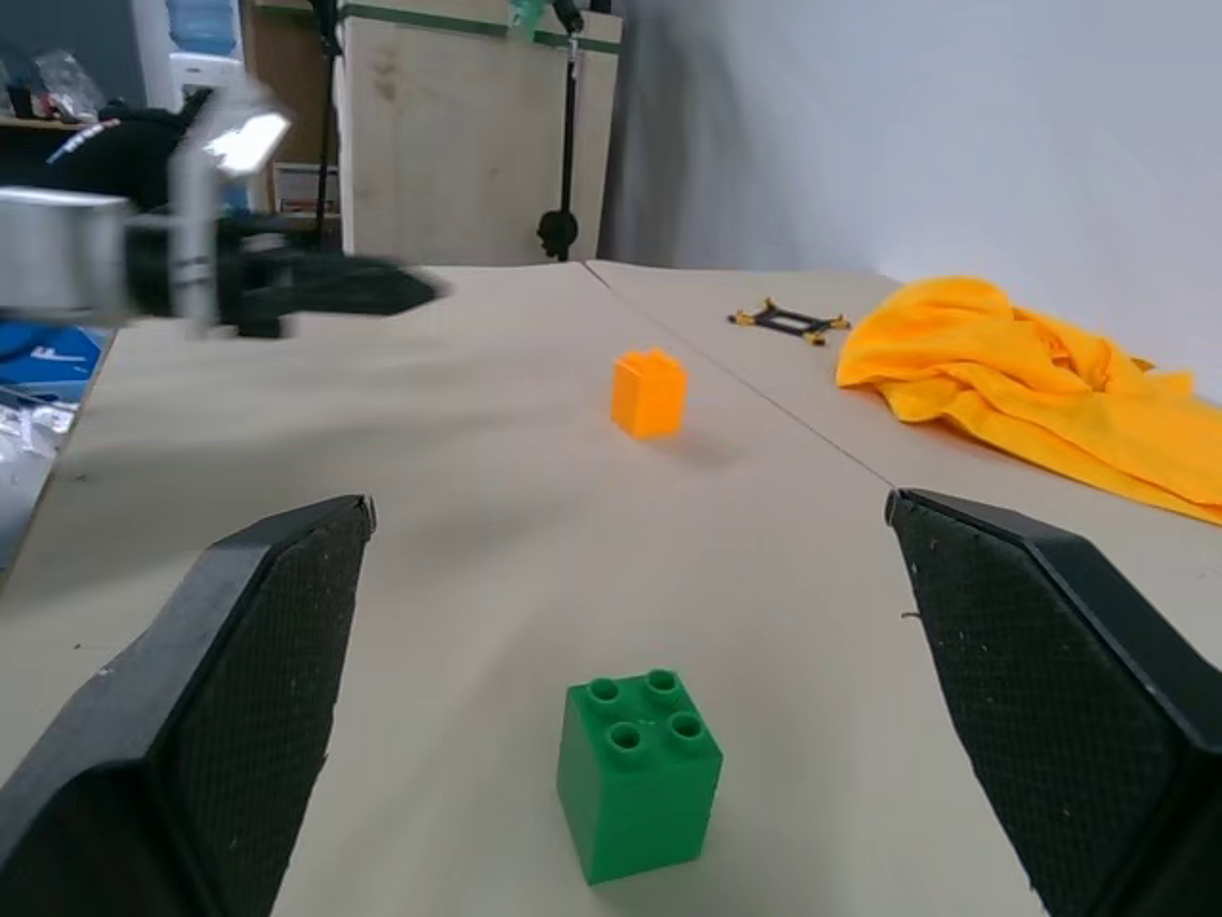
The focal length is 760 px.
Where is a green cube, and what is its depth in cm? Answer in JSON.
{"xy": [638, 774], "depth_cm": 17.8}
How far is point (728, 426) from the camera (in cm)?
46.9
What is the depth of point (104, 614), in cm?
25.8
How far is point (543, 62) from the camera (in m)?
1.140
